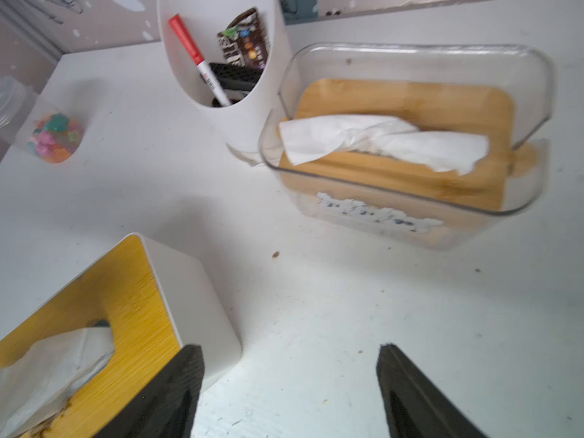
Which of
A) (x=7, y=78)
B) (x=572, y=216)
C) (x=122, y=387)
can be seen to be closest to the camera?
(x=122, y=387)

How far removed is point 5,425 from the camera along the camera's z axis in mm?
145

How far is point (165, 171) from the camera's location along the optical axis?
0.356 m

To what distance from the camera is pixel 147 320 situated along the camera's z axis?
18.3cm

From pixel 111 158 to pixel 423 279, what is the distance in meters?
0.469

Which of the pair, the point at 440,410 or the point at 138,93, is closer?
the point at 440,410

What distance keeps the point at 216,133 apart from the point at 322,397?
32.7cm

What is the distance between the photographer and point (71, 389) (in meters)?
0.178

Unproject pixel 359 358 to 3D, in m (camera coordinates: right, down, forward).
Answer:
(0.061, 0.119, 0.227)

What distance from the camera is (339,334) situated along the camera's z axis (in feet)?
0.776

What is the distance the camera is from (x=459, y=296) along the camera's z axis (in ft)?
0.735

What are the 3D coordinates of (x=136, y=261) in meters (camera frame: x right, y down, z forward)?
(-0.130, 0.033, 0.202)

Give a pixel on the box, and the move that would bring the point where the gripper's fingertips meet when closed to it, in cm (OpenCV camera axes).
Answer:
[133, 272], offset (-12.8, -0.9, 10.3)

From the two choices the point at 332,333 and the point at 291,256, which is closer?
the point at 332,333

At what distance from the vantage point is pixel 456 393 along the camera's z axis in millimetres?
204

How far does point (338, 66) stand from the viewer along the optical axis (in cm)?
22.7

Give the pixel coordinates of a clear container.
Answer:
(410, 151)

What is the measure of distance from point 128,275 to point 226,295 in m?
0.103

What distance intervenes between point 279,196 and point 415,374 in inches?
9.40
